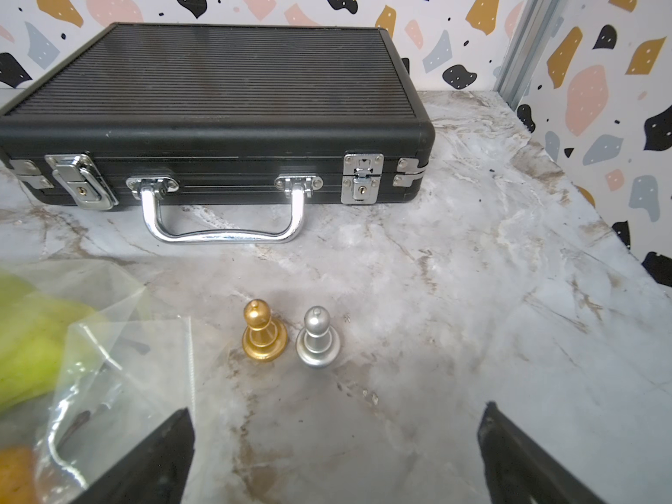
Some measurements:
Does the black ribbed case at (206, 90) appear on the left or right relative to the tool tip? Left
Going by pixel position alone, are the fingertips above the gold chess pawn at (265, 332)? No
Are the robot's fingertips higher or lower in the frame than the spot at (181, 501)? Higher
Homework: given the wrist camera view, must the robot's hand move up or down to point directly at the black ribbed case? Up
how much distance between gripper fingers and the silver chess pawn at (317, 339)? 2 inches
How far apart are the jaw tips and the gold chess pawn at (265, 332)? 3 inches
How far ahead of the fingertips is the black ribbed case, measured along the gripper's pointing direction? 7 inches
